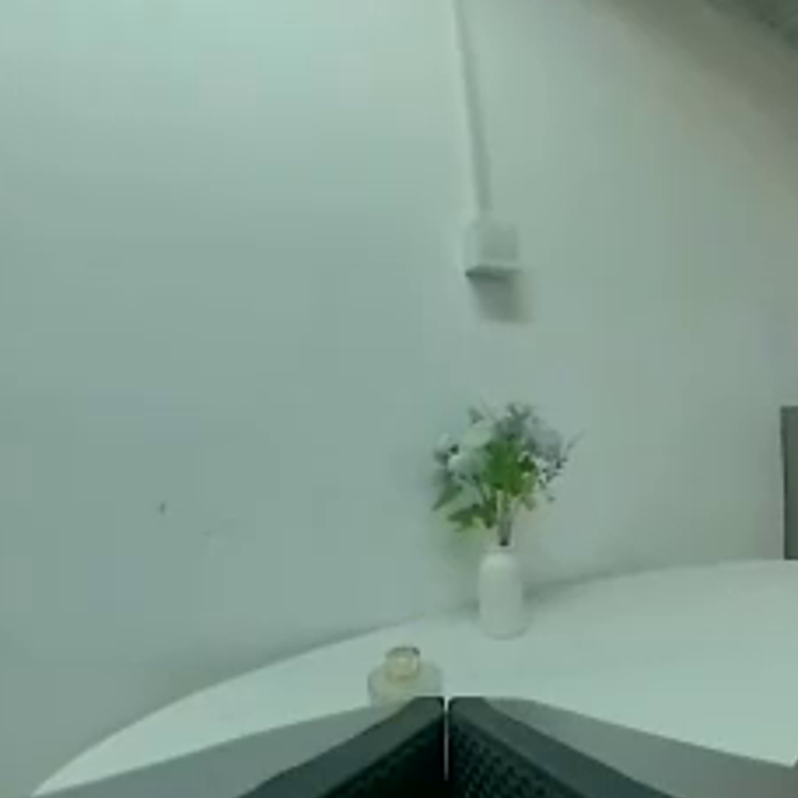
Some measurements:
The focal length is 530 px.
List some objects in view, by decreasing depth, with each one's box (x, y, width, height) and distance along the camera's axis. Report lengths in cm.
white wall outlet box: [462, 217, 60, 63]; 80.0 cm
green plant: [434, 402, 136, 144]; 68.7 cm
white vase: [480, 542, 48, 98]; 67.6 cm
small glass jar: [368, 648, 76, 59]; 42.9 cm

